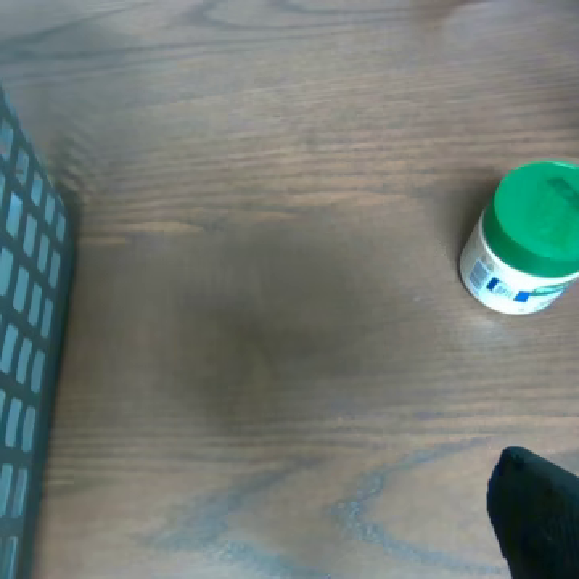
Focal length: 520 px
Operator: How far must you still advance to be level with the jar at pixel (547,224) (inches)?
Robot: About 8.1 inches.
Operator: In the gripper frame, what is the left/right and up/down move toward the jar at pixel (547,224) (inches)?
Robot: Go 6.9 inches to the right and 0.9 inches down.
